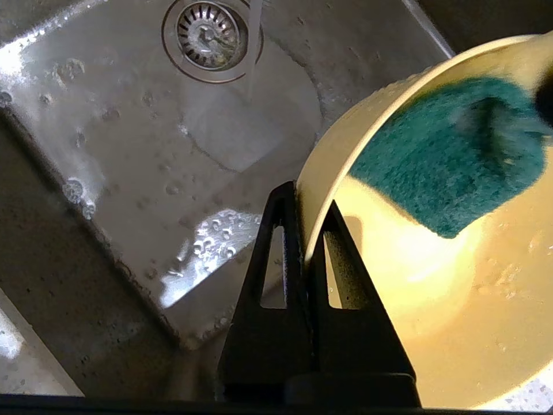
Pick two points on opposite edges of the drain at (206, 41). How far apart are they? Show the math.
True span ≈ 9.4 cm
Endpoints: (163, 41), (246, 41)
Apparent span = 246 − 163 = 83 px
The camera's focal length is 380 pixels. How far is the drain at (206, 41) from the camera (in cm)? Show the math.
Depth = focal length × true span ÷ apparent span = 380 × 9.4 ÷ 83 = 43.0 cm
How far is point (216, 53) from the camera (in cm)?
42.7
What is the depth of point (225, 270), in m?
0.401
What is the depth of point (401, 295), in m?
0.172
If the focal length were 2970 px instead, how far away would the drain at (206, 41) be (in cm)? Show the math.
Depth = focal length × true span ÷ apparent span = 2970 × 9.4 ÷ 83 = 336.4 cm
